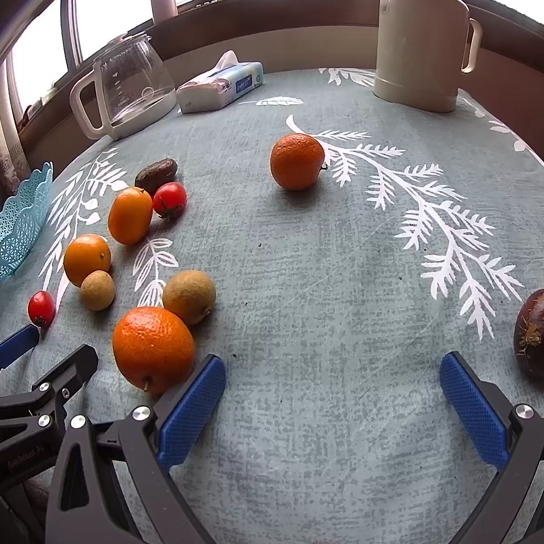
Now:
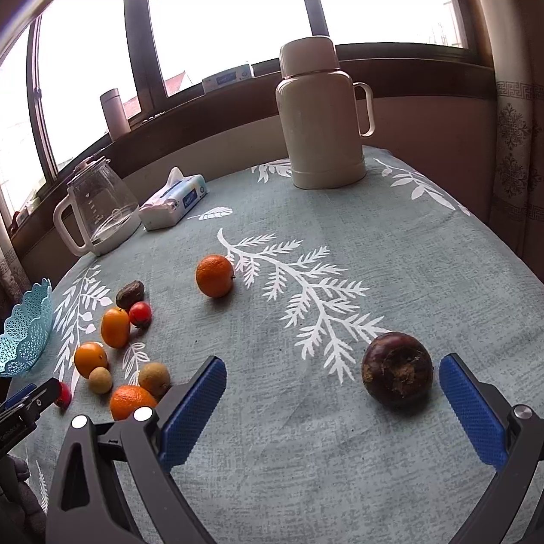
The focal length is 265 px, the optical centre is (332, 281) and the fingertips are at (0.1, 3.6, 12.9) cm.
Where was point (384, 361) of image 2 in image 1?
out of view
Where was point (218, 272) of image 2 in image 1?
[310, 155]
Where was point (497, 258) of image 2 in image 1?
out of view
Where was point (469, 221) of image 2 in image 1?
out of view
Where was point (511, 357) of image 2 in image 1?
out of view
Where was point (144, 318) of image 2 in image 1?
[176, 205]
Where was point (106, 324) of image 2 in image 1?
[118, 209]
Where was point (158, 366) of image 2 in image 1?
[200, 277]
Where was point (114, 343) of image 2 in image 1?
[125, 238]
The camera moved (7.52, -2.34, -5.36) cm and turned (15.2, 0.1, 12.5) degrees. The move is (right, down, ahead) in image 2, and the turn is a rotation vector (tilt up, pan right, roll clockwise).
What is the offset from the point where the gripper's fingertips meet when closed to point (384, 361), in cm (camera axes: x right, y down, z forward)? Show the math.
In image 1: out of view, so can't triangulate
Depth by eye: about 13.6 cm
Right of the camera: about 2.8 cm
Down from the camera: about 4.3 cm
From the fingertips = (right, down, depth) - fingertips = (2.8, 4.3, 13.6) - (0.1, 3.6, 12.9) = (2.7, 0.7, 0.7) cm
Would the fingertips close on that exact spot? maybe
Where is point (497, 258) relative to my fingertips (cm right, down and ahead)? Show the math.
In image 1: out of view, so can't triangulate
Depth by eye: about 20.2 cm
Right of the camera: about 14.7 cm
Down from the camera: about -2.1 cm
From the fingertips = (right, down, depth) - fingertips = (14.7, -2.1, 20.2) - (0.1, 3.6, 12.9) = (14.6, -5.7, 7.3) cm
Would the fingertips close on that exact spot? no
